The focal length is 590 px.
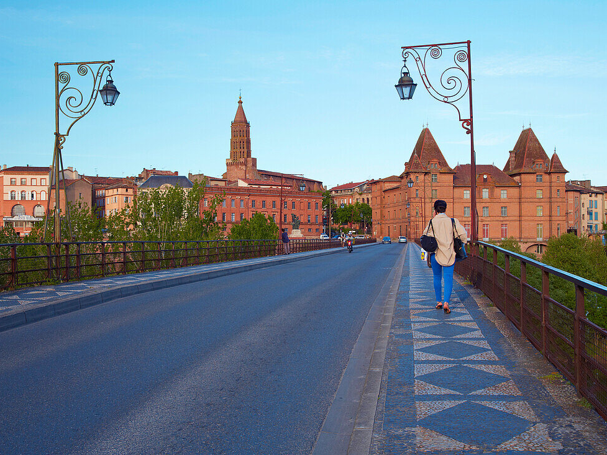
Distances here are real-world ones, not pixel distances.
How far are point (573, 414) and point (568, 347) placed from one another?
937mm

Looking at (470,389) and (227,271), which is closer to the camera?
(470,389)

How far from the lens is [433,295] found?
12.2 metres

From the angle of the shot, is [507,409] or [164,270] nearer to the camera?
[507,409]

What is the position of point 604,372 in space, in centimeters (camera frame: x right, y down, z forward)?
(207, 100, 411)

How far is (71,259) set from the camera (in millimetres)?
16537

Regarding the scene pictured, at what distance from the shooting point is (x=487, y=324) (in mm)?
8304

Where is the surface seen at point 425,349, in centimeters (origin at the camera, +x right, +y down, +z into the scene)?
(138, 138, 672)

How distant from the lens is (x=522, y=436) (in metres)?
3.90

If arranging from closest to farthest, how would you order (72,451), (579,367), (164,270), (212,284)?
(72,451) → (579,367) → (212,284) → (164,270)

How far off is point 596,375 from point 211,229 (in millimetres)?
36082

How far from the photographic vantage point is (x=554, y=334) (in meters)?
5.61

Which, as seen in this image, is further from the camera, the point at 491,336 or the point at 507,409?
the point at 491,336

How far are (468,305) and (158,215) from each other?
30337 millimetres

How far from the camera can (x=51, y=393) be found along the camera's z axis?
17.8 feet

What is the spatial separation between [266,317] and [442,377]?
16.8 ft

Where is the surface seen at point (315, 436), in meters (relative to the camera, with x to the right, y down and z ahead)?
(0.08, 1.50, 4.26)

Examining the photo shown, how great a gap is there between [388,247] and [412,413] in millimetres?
71810

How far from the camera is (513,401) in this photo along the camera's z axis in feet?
15.3

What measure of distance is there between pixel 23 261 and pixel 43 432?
12.5 m

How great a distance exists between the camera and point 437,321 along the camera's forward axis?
8674mm

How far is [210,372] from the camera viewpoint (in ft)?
20.5

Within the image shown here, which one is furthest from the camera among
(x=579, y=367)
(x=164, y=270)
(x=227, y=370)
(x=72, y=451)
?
(x=164, y=270)
